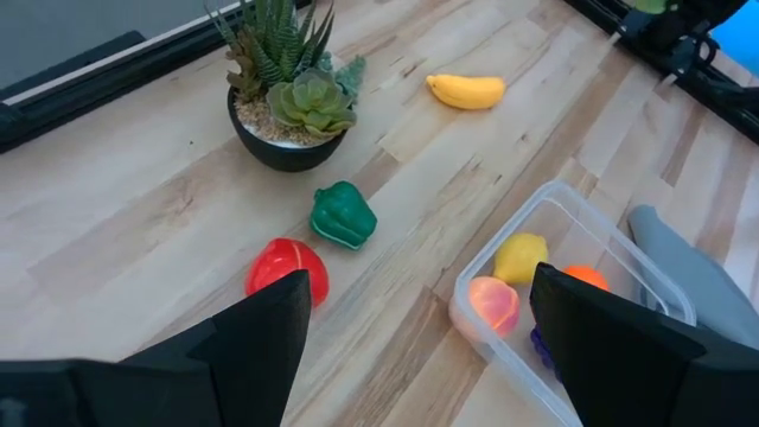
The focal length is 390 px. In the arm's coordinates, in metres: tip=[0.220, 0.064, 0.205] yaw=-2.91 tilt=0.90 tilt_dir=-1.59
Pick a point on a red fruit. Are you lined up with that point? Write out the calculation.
Red fruit: at (286, 256)
Spot straight below the gripper: (313, 377)
Error right in the image ≈ -0.032 m
Error up in the image ≈ 0.073 m
Image right, in the arm's axes = (cos(yaw), sin(yaw)) = (cos(-2.91), sin(-2.91)) = (-0.973, -0.230)
Image up, in the arm's axes = (-sin(yaw), cos(yaw)) = (0.230, -0.973)
Move = error right · image right + error up · image up = -0.032 · (-0.973, -0.230) + 0.073 · (0.230, -0.973) = (0.048, -0.064) m
New position = tip + move = (0.220, 0.064) + (0.048, -0.064) = (0.268, 0.000) m
Distance to move = √(0.048² + (-0.064)²) = 0.080 m
Lined up (within 0.02 m)? 0.080 ≥ 0.02, so no
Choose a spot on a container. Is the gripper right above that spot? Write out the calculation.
Container: at (562, 224)
Spot straight below the gripper: (313, 377)
Error right in the image ≈ 0.254 m
Error up in the image ≈ 0.160 m
Image right, in the arm's axes = (cos(yaw), sin(yaw)) = (cos(-2.91), sin(-2.91)) = (-0.973, -0.230)
Image up, in the arm's axes = (-sin(yaw), cos(yaw)) = (0.230, -0.973)
Move = error right · image right + error up · image up = 0.254 · (-0.973, -0.230) + 0.160 · (0.230, -0.973) = (-0.210, -0.214) m
New position = tip + move = (0.220, 0.064) + (-0.210, -0.214) = (0.010, -0.150) m
Distance to move = √((-0.210)² + (-0.214)²) = 0.300 m
Lined up (within 0.02 m)? 0.300 ≥ 0.02, so no
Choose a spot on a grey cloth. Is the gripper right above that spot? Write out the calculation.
Grey cloth: at (726, 313)
Spot straight below the gripper: (313, 377)
Error right in the image ≈ 0.392 m
Error up in the image ≈ 0.063 m
Image right, in the arm's axes = (cos(yaw), sin(yaw)) = (cos(-2.91), sin(-2.91)) = (-0.973, -0.230)
Image up, in the arm's axes = (-sin(yaw), cos(yaw)) = (0.230, -0.973)
Move = error right · image right + error up · image up = 0.392 · (-0.973, -0.230) + 0.063 · (0.230, -0.973) = (-0.367, -0.151) m
New position = tip + move = (0.220, 0.064) + (-0.367, -0.151) = (-0.147, -0.087) m
Distance to move = √((-0.367)² + (-0.151)²) = 0.397 m
Lined up (within 0.02 m)? 0.397 ≥ 0.02, so no
